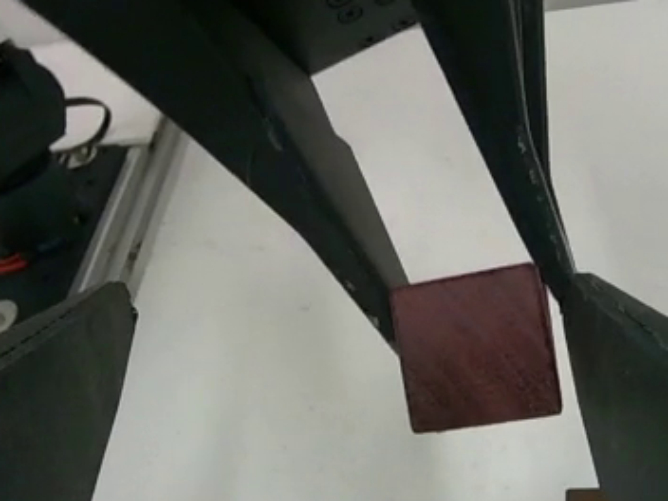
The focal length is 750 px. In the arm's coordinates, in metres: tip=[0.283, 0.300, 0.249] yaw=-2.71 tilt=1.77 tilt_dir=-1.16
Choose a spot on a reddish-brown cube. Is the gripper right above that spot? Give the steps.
Reddish-brown cube: at (473, 333)
Going straight down, the gripper lands: below the image
Error right in the image ~ 0.024 m
Error up in the image ~ -0.005 m (measured parallel to the ground, though from here the point appears above the landing spot)
Image right, in the arm's axes = (cos(yaw), sin(yaw)) = (cos(-2.71), sin(-2.71)) = (-0.908, -0.418)
Image up, in the arm's axes = (-sin(yaw), cos(yaw)) = (0.418, -0.908)
Move = error right * image right + error up * image up = 0.024 * (-0.908, -0.418) + (-0.005) * (0.418, -0.908) = (-0.024, -0.005) m
New position = tip + move = (0.283, 0.300) + (-0.024, -0.005) = (0.259, 0.295) m
Length of the move = sqrt((-0.024)**2 + (-0.005)**2) = 0.025 m
Lined up (within 0.02 m)? 0.025 >= 0.02, so no
